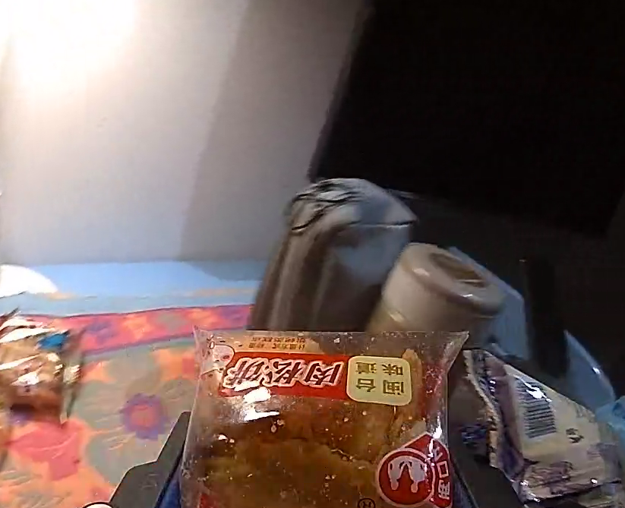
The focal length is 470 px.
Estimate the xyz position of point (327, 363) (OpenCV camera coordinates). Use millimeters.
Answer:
(3, 24, 101)

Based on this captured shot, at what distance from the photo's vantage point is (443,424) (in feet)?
0.31

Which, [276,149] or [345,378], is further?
[276,149]

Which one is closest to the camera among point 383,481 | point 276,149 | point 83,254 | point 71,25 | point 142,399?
point 383,481

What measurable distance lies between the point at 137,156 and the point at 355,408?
0.47 m

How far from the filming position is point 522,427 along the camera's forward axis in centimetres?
16.1

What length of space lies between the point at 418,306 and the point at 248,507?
0.18 m

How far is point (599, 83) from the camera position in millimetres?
714

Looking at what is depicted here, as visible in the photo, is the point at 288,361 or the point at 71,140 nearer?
the point at 288,361

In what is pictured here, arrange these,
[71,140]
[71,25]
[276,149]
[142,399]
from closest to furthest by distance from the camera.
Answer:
[142,399]
[71,25]
[71,140]
[276,149]

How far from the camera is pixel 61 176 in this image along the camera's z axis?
1.475 ft

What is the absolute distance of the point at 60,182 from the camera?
45.3cm

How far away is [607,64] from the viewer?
2.287ft

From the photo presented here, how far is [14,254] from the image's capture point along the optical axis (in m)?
0.45

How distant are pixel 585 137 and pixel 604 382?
0.48m

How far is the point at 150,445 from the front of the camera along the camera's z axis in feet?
1.00

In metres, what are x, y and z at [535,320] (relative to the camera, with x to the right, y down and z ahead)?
(0.279, 0.078, 0.533)

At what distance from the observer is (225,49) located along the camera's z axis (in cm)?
48.1

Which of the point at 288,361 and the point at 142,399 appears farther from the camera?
the point at 142,399

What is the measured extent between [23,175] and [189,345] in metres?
0.26

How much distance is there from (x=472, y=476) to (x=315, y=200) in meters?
0.21

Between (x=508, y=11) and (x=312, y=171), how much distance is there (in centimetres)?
34.4

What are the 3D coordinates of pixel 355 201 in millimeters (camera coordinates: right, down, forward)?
(26, -32, 280)
